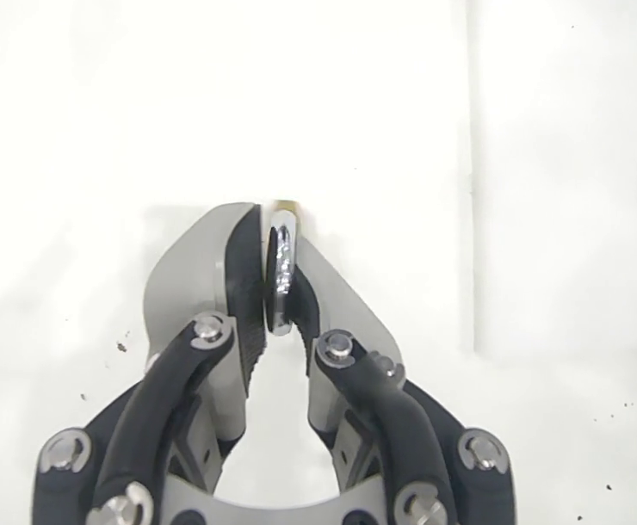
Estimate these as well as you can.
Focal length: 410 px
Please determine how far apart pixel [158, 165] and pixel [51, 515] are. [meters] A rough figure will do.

roughly 0.12m

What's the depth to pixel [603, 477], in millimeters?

roughly 215mm

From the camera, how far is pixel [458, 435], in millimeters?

roughly 83mm

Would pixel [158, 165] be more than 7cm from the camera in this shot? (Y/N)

Y

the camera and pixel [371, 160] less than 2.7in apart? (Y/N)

N

